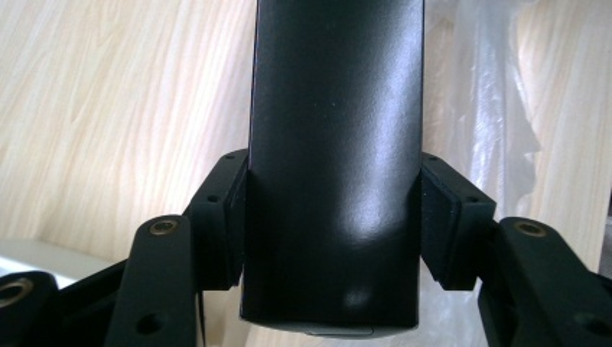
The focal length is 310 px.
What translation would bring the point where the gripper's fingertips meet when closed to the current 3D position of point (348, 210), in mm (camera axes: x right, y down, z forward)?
(3, 9, -19)

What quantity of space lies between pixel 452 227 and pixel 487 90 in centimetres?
20.5

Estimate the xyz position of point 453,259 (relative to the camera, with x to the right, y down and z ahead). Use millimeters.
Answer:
(38, 22, 80)

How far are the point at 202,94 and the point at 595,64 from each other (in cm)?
30.7

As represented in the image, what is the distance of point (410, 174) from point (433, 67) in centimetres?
18.4

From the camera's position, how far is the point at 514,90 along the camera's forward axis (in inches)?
9.36

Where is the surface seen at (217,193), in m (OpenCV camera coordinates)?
(-0.022, 0.005, 0.079)

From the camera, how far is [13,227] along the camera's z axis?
0.27 m

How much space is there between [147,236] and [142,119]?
231 mm

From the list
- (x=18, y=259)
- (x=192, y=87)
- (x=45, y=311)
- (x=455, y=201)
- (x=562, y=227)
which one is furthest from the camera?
(x=192, y=87)

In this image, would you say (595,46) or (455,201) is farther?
(595,46)

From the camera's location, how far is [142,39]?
0.28 meters

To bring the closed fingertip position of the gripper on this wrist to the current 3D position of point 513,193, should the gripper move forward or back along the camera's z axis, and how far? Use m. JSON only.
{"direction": "forward", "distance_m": 0.116}

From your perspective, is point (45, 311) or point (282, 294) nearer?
point (45, 311)

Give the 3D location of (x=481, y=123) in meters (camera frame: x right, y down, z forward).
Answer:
(0.132, -0.038, 0.236)

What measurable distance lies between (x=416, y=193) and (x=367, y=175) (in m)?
0.02

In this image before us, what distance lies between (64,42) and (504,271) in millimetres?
371

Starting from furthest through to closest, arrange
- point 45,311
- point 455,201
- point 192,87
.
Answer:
point 192,87
point 455,201
point 45,311

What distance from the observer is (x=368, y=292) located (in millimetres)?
89

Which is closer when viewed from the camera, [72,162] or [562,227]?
[562,227]

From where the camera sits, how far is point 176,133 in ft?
0.86

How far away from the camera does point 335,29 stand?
9.8 centimetres

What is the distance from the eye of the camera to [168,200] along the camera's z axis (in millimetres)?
254

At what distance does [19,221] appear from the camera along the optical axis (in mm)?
265

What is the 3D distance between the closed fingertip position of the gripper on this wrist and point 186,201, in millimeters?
178

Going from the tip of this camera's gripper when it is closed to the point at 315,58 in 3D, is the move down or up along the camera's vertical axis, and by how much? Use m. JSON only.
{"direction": "up", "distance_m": 0.038}

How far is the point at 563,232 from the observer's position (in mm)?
221
